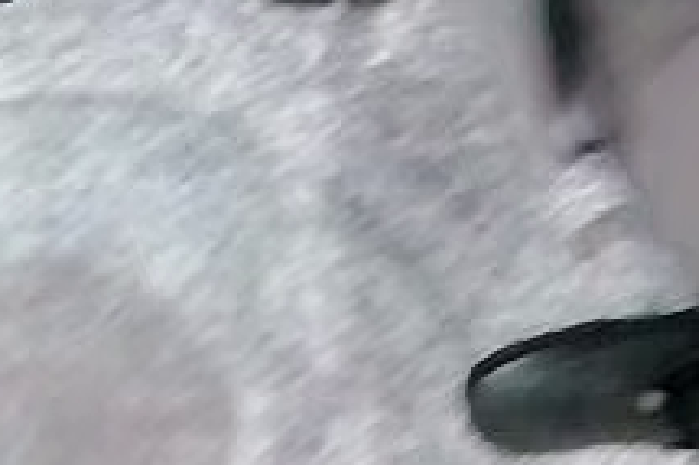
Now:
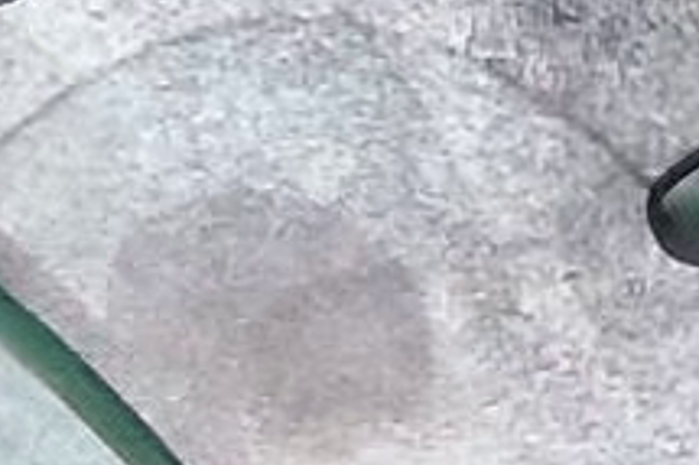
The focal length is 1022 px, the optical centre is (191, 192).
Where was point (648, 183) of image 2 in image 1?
[472, 359]
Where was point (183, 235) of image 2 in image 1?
[13, 294]
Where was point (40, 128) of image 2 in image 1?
out of view
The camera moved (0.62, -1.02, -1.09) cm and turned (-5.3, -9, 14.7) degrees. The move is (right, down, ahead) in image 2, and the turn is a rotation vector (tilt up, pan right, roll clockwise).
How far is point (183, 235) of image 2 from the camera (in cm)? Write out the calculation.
In image 1: (13, 294)
Lens distortion: small
Without the rotation = (13, 294) rotated by (5.3, 9, -14.7) degrees = (193, 220)
Shift in y = 220 - 235 = -15 px
Pixels from centre = 220 - 192 = 28 px
Depth = (focal length * move down - pixels from centre * move ahead) / shift = (1022 * (-1.02) - 28 * (-1.09)) / (-15) = (-1042.44 - (-30.52)) / (-15) = -1011.92 / (-15) = 67.5 cm
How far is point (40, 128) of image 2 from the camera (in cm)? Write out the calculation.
In image 1: out of view, so can't triangulate
Depth ≈ 66.4 cm
